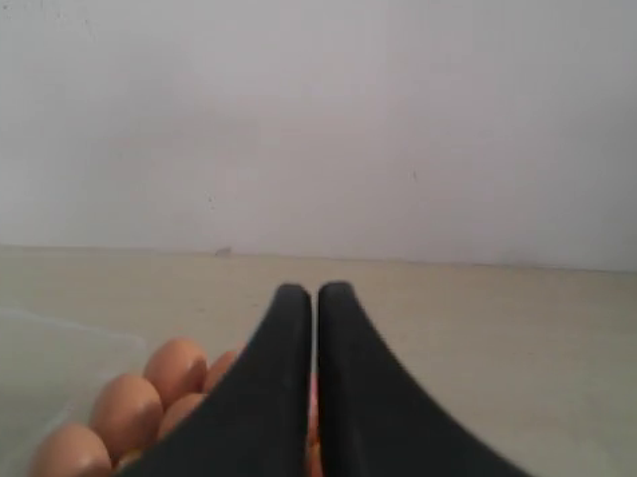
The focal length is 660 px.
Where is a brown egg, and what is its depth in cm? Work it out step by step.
Pixel: (175, 370)
Edge pixels: (154, 384), (204, 353)
Size in pixels = √((204 − 154)² + (384 − 353)²) = 59 px
True size ≈ 3.9 cm
Depth = focal length × true size / size in pixels = 660 × 3.9 / 59 = 43.6 cm
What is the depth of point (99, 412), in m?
0.382
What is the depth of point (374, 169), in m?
0.702
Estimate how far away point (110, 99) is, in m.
0.727
